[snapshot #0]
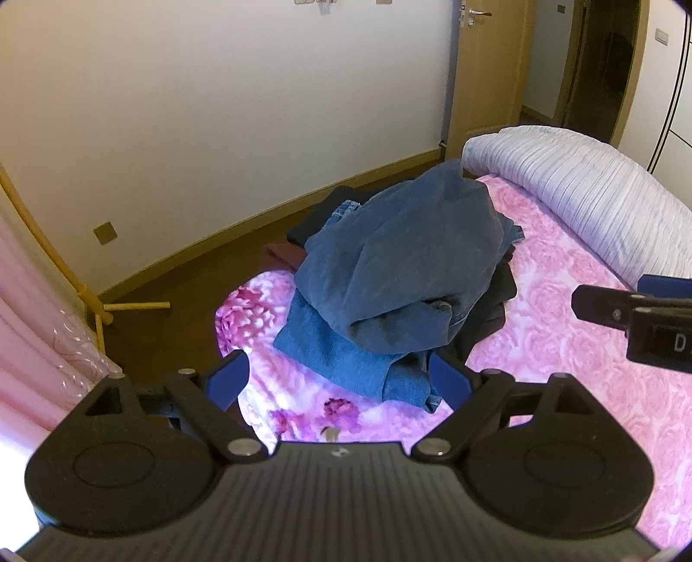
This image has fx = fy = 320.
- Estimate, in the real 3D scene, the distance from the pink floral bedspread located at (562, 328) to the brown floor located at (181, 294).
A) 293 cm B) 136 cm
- B) 136 cm
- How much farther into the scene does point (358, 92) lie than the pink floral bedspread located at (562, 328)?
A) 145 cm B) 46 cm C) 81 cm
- C) 81 cm
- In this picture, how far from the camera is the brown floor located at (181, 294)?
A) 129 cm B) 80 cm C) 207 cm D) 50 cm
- A) 129 cm
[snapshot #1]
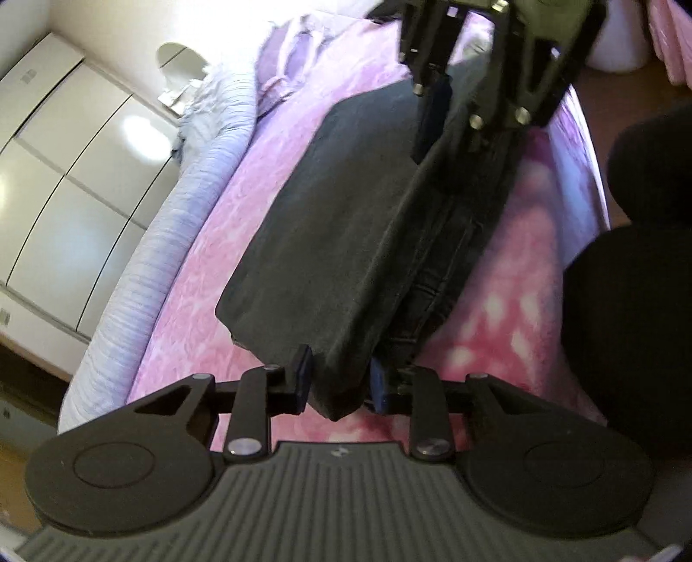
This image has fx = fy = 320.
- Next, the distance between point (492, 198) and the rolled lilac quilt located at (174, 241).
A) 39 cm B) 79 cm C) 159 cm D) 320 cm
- B) 79 cm
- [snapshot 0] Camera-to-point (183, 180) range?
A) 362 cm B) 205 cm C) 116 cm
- C) 116 cm
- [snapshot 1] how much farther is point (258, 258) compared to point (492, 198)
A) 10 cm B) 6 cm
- A) 10 cm
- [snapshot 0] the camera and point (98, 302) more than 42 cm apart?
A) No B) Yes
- B) Yes
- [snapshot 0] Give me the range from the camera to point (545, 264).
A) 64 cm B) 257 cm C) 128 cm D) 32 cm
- A) 64 cm
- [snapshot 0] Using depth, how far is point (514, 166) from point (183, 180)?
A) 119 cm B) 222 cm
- A) 119 cm
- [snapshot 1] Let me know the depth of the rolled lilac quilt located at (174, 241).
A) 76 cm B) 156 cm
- A) 76 cm
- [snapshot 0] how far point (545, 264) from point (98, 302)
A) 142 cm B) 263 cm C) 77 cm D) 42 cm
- A) 142 cm
